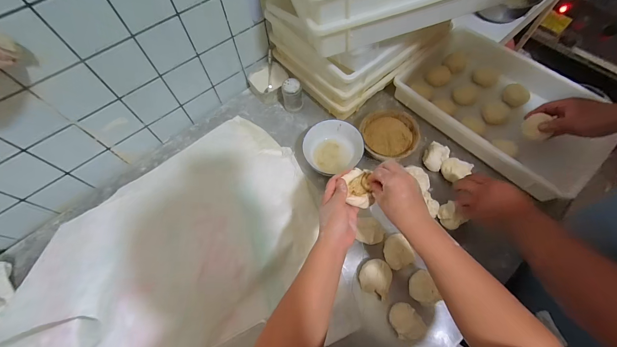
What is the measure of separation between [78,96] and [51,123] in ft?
0.247

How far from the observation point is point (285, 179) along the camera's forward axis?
0.639m

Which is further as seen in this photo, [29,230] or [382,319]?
[29,230]

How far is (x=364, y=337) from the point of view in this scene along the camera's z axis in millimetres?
515

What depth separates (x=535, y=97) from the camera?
0.718 meters

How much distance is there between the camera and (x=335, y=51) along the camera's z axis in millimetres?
471

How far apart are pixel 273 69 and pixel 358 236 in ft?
1.756

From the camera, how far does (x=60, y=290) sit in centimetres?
54.7

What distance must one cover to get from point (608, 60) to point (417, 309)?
1.863m

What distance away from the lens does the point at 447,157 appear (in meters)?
0.628

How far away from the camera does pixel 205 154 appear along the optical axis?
2.259ft

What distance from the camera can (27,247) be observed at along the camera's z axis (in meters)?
0.647

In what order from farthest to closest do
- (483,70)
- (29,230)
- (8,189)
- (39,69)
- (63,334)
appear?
1. (483,70)
2. (29,230)
3. (8,189)
4. (63,334)
5. (39,69)

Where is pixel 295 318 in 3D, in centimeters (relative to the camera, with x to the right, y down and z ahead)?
(-1.7, 19.2, 34.2)

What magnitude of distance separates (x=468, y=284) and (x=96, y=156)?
0.806 m

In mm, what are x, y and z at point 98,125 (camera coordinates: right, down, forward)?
(-475, -108, 586)

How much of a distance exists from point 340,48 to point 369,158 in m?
0.296

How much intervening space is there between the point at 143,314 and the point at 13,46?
49.3 cm

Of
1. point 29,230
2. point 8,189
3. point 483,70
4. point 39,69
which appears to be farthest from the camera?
point 483,70

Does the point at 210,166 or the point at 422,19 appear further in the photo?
the point at 210,166

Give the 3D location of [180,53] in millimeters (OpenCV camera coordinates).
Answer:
(-294, -276, 595)

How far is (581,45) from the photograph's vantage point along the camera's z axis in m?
1.439

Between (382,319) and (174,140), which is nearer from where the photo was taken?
(382,319)
